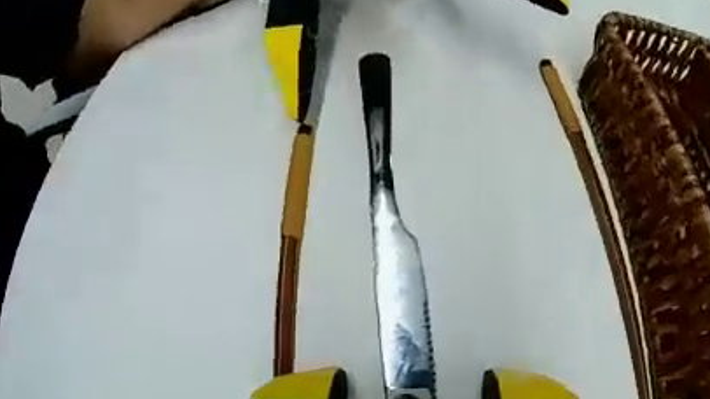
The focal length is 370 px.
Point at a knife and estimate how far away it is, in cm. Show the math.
Pixel: (399, 272)
Edge pixels: (374, 282), (423, 277)
Size in the image = sqrt((423 - 374)^2 + (282 - 277)^2) = 49 px
Real size ≈ 1.9 cm
Depth = focal length * real size / size in the image = 370 * 1.9 / 49 = 14.3 cm
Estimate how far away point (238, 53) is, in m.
0.227
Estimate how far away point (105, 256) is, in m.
0.143
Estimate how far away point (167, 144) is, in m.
0.182
